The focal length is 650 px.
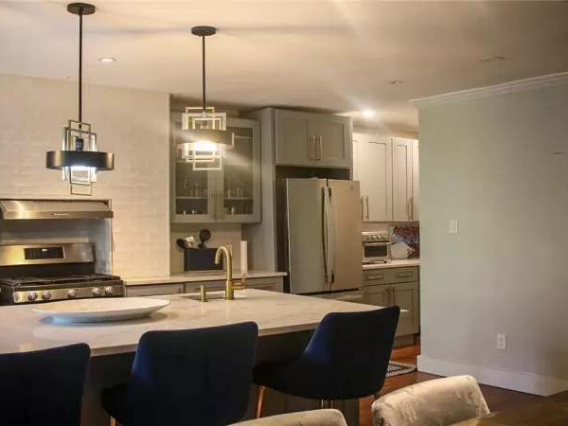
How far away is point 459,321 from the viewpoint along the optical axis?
5270 millimetres

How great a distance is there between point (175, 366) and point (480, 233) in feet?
11.6

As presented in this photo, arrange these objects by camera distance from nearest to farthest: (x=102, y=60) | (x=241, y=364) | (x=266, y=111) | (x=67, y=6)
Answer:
(x=241, y=364)
(x=67, y=6)
(x=102, y=60)
(x=266, y=111)

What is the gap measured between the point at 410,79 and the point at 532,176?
1131 mm

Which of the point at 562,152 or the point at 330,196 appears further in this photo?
the point at 330,196

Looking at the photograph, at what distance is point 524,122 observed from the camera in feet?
15.9

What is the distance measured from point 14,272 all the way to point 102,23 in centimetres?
223

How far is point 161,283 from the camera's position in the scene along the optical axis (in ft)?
16.1

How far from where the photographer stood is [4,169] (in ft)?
14.5

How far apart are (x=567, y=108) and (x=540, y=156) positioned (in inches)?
14.9

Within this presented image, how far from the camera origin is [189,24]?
11.1ft

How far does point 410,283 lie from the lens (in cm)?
681

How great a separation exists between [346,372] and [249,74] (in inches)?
101

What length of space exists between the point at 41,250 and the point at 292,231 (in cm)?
211

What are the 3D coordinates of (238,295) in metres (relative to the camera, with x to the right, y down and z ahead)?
(-0.26, 0.47, 3.69)

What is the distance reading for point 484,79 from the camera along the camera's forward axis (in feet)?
15.6

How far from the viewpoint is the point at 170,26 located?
342 centimetres

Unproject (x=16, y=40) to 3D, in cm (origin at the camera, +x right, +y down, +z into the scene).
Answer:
(-150, -97, 363)

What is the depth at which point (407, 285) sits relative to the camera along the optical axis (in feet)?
22.2

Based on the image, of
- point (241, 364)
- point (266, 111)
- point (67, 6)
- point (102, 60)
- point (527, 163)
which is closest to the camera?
point (241, 364)

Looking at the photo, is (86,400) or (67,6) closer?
(86,400)

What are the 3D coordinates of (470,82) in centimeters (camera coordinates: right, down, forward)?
(139, -97, 489)

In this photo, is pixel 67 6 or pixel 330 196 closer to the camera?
pixel 67 6
